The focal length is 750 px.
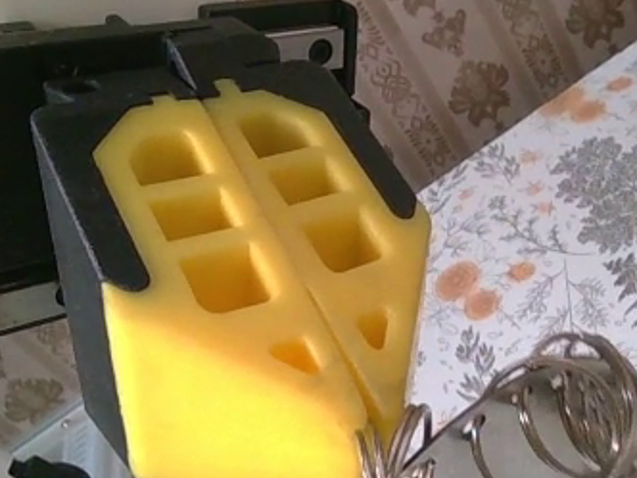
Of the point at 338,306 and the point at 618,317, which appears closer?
the point at 338,306

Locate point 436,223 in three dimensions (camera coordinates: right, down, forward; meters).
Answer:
(0.106, -0.014, 0.665)

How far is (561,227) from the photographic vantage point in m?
0.569

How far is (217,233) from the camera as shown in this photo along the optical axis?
0.348 feet

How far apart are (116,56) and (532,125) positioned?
60.5 cm

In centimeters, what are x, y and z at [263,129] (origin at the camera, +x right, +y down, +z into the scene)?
(-0.9, -1.8, 12.6)

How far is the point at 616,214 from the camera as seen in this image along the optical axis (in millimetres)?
544

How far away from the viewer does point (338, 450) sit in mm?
94

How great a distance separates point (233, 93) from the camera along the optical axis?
127 millimetres

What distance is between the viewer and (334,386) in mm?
94

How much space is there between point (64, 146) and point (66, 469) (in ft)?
1.377

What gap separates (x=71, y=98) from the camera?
125 millimetres

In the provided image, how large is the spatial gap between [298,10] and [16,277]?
8.2cm

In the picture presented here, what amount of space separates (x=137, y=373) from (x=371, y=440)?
0.031 metres

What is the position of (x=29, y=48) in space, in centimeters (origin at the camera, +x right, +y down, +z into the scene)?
(-4.8, -3.2, 12.8)

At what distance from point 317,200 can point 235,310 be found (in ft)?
0.069

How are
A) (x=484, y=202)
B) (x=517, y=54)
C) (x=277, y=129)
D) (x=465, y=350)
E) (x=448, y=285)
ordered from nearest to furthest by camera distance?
(x=277, y=129) → (x=465, y=350) → (x=448, y=285) → (x=484, y=202) → (x=517, y=54)

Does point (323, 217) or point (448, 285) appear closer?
point (323, 217)

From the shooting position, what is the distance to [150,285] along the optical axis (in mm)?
98

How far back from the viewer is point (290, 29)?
16.6 cm

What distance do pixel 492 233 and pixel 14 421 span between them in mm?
547

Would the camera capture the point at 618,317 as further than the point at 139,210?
Yes

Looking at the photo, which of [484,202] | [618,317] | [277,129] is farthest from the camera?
[484,202]
